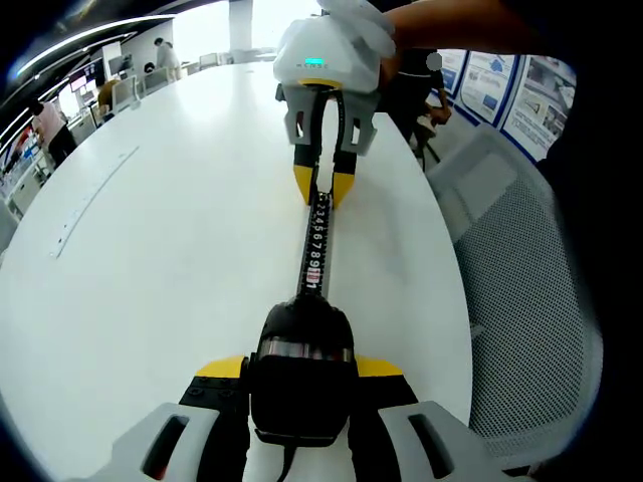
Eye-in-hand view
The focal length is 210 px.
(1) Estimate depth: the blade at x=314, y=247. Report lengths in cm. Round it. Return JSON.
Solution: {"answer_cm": 19}
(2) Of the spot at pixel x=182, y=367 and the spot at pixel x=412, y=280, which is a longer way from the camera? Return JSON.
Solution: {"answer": "spot at pixel x=412, y=280"}
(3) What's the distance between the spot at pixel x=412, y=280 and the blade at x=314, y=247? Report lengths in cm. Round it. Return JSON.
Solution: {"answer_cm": 10}
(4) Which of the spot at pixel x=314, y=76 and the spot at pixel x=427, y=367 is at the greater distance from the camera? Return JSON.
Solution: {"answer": "spot at pixel x=427, y=367"}
